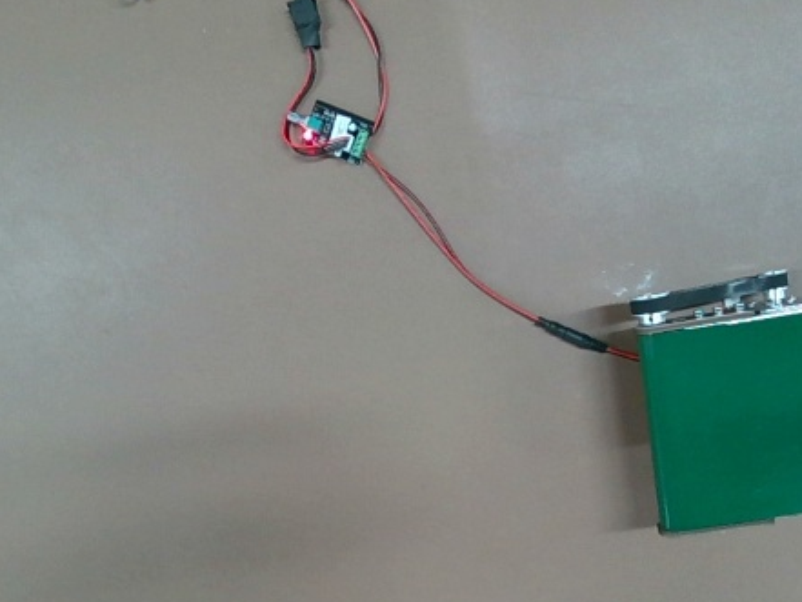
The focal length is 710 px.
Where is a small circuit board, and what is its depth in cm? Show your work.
Pixel: (333, 124)
Edges: (307, 119), (366, 144)
Apparent span = √((366 − 307)² + (144 − 119)²) = 64 px
Real span ≈ 4.9 cm
Depth = focal length × real span ÷ apparent span = 710 × 4.9 ÷ 64 = 54.4 cm
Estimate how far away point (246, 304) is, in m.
0.579
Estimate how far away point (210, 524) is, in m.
0.610
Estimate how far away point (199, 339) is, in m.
0.585
